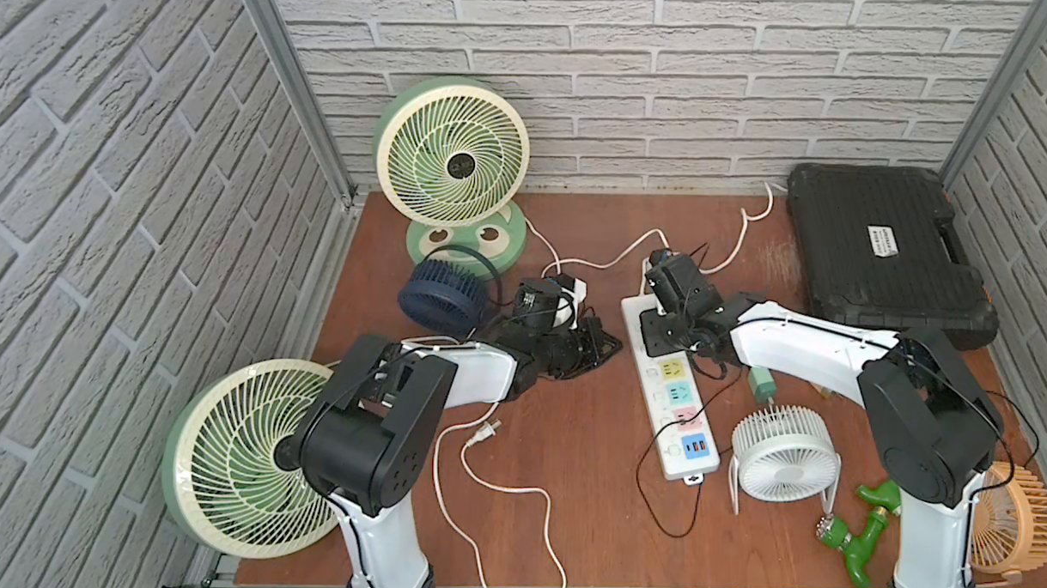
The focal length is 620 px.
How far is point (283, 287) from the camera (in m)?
1.060
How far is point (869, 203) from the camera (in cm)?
111.5
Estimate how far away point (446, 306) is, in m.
0.936
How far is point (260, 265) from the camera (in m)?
0.987
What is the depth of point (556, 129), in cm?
115.1
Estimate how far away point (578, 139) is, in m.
1.166
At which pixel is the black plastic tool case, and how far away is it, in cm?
(881, 251), 104.5 cm
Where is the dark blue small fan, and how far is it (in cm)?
(450, 283), 104.2 cm
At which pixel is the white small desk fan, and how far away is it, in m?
(782, 453), 0.771 m
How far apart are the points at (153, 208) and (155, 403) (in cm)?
24.0
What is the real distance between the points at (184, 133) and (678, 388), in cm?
75.5
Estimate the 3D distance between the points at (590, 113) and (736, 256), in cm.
36.8
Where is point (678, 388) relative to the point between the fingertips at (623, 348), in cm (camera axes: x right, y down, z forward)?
8.2, 5.8, -1.5
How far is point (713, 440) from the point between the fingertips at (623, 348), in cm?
18.7
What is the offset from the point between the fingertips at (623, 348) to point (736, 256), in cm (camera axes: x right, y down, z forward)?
20.5, -13.9, 16.4
